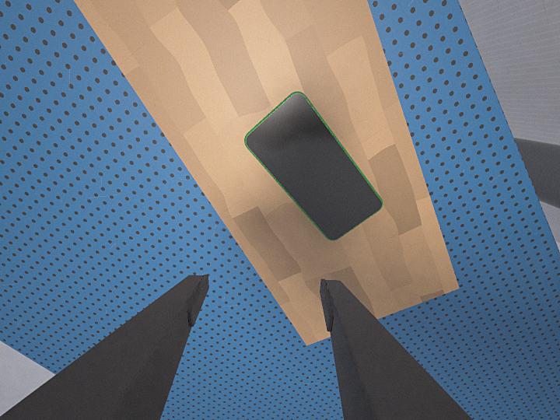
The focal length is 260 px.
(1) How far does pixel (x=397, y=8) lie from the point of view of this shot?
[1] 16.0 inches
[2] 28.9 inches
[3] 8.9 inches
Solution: 3
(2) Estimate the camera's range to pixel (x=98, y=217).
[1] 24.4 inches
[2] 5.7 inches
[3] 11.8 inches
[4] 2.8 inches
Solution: 3
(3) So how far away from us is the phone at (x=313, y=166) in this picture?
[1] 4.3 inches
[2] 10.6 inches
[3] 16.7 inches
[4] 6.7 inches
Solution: 2
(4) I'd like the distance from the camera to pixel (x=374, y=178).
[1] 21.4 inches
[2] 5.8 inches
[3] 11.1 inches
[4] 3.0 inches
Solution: 3
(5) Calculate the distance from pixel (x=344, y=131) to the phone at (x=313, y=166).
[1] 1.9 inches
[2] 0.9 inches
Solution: 1
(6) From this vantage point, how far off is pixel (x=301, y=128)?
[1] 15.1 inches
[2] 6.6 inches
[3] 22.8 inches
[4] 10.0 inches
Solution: 4
